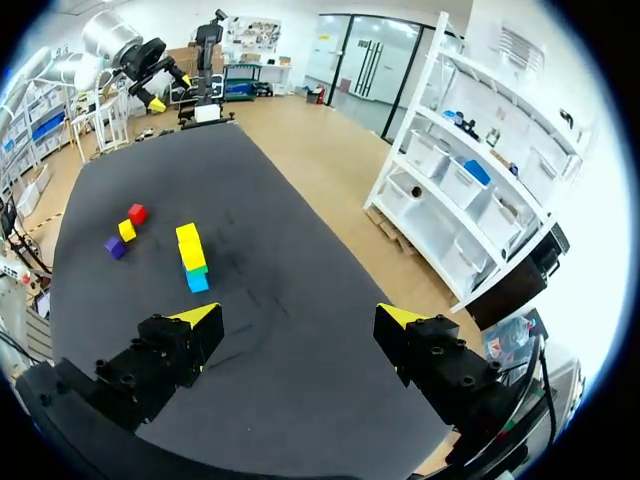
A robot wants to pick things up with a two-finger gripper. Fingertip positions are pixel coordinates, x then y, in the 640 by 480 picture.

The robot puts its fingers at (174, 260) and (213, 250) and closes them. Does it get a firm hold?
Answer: Yes

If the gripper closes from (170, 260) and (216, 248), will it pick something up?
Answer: Yes

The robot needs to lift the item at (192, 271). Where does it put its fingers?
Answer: [[176, 258], [210, 250]]

